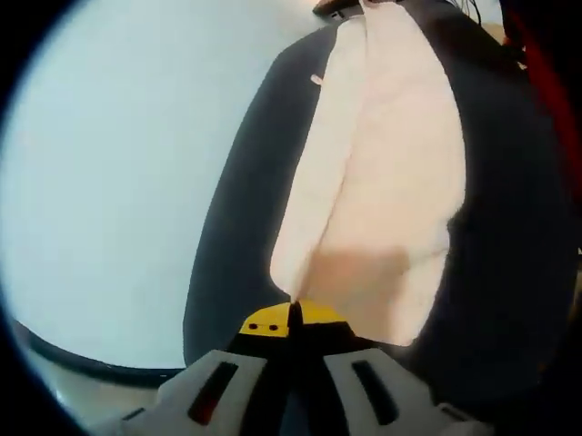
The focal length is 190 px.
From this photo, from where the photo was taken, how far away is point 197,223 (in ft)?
1.469

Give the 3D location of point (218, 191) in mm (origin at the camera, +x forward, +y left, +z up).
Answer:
(446, 189, 65)

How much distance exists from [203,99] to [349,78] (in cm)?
39.2

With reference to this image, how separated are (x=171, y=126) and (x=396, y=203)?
497 millimetres

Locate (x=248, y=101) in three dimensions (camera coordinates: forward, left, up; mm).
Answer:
(519, 149, 369)

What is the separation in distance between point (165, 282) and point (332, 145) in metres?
0.473

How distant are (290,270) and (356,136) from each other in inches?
7.03

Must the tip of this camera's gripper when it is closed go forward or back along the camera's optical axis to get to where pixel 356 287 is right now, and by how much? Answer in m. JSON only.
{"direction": "forward", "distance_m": 0.026}

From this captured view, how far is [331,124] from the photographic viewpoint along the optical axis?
0.249 m

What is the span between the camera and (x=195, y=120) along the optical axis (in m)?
0.411

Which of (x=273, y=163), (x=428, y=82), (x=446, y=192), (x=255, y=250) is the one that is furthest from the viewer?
(x=273, y=163)

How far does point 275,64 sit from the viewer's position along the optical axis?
52.3cm

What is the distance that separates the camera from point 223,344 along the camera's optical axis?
0.899ft

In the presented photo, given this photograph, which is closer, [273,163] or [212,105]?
[273,163]

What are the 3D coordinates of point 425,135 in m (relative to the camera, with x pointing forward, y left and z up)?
(0.153, -0.134, 0.085)

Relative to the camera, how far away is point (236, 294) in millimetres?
283

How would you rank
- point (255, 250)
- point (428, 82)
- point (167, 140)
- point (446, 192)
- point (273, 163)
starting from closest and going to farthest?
1. point (446, 192)
2. point (428, 82)
3. point (255, 250)
4. point (273, 163)
5. point (167, 140)

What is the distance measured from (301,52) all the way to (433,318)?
0.678m

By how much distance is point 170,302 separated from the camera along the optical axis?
38.5 centimetres

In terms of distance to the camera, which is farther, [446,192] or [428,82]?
[428,82]

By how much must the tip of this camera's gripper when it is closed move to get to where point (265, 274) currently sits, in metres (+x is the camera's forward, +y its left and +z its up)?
(0.128, 0.039, -0.027)

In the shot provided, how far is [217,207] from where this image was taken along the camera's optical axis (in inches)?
16.58

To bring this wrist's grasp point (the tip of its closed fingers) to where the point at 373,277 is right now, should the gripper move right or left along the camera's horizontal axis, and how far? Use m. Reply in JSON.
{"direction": "right", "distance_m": 0.067}

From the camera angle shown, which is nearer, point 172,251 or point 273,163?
point 273,163

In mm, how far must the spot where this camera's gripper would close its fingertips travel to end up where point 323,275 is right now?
57

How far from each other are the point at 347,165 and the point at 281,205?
108 mm

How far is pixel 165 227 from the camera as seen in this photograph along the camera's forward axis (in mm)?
385
